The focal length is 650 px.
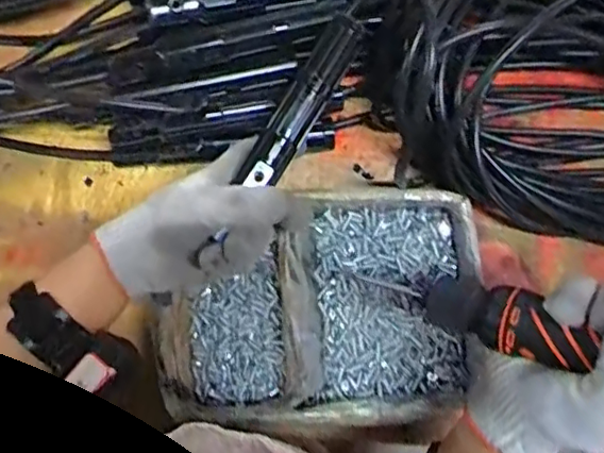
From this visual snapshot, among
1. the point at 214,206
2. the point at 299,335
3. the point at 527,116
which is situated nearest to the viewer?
the point at 214,206

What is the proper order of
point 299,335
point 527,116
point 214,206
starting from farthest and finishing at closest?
point 527,116 → point 299,335 → point 214,206

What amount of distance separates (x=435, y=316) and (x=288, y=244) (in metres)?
0.142

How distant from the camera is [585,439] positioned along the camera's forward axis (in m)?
0.368

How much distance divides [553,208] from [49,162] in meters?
0.448

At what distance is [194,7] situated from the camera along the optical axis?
0.514 meters

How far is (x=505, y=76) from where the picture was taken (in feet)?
2.006

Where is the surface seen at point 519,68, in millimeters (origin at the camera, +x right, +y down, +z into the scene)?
(208, -151, 618)

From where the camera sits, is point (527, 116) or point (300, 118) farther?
point (527, 116)

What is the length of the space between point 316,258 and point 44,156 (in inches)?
10.30

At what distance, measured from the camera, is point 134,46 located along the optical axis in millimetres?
521

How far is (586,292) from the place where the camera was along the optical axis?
0.357m

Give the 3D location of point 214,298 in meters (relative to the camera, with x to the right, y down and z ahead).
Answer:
(-0.073, 0.060, 0.539)

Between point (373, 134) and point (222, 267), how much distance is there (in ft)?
0.738

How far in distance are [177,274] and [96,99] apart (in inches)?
6.45

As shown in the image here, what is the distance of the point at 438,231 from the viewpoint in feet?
1.837

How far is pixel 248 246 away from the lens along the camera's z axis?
0.472 meters

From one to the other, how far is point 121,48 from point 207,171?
13.0 centimetres

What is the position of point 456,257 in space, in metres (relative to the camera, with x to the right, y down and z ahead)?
(0.133, 0.027, 0.555)

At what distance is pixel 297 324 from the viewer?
51.5 cm

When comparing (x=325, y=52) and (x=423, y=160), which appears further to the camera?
(x=423, y=160)

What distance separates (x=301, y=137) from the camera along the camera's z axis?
49.4 cm
